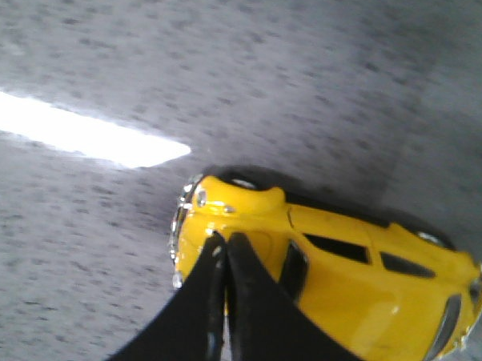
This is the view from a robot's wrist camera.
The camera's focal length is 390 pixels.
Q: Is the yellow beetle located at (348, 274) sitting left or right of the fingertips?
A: Right.
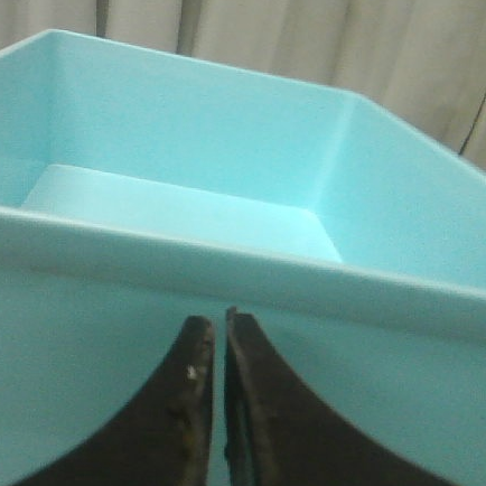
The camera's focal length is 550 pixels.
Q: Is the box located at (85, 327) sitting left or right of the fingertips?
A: Left.
